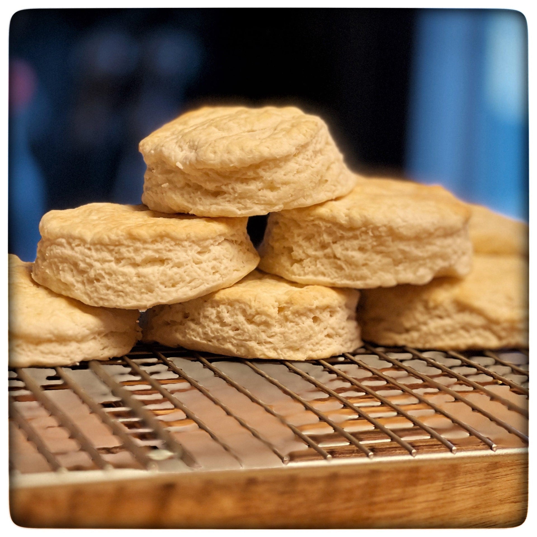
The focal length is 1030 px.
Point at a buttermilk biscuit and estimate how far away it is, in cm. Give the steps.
Location: (138, 255)
Edge pixels: (37, 255), (258, 256)
Apparent size = √((258 - 37)² + (256 - 255)²) = 221 px
Real size ≈ 6.6 cm
Distance = focal length · real size / apparent size = 1030 · 6.6 / 221 = 30.8 cm
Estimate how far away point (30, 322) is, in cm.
30.2
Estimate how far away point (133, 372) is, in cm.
31.2
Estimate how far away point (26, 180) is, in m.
0.31
